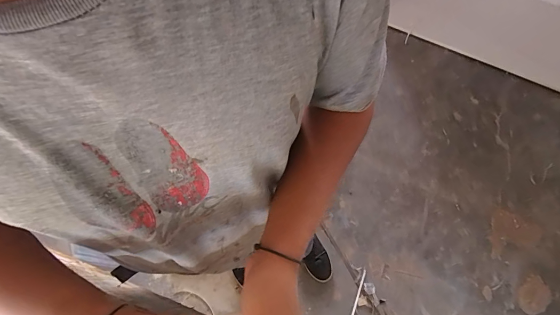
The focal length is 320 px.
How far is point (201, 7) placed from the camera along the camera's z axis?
180 mm

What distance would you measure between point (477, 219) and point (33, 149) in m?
1.614

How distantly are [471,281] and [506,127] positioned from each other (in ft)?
2.598

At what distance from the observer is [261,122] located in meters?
0.238

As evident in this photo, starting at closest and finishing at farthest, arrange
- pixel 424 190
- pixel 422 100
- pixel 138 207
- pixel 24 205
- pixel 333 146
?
pixel 24 205
pixel 138 207
pixel 333 146
pixel 424 190
pixel 422 100

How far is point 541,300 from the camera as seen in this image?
127.1cm

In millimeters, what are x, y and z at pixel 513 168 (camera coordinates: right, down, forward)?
(1110, 52, 1487)

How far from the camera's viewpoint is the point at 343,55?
287 millimetres

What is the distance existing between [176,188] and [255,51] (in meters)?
0.134

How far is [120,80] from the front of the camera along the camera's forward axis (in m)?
0.183

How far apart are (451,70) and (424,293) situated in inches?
45.29

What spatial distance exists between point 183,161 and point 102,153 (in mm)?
52

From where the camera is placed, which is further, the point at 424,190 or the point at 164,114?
the point at 424,190

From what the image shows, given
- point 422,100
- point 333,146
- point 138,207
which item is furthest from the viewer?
point 422,100

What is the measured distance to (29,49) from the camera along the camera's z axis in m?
0.159

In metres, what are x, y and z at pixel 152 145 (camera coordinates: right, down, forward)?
(-0.087, -0.008, 0.225)

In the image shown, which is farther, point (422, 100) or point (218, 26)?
point (422, 100)

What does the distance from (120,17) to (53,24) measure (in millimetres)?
29

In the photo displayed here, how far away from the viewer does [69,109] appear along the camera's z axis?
0.190m

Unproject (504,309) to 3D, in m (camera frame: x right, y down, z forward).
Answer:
(0.933, 0.633, 1.267)

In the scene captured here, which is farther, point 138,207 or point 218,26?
point 138,207

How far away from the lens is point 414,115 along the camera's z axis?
1.594 m

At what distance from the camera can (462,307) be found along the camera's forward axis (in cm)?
125.7
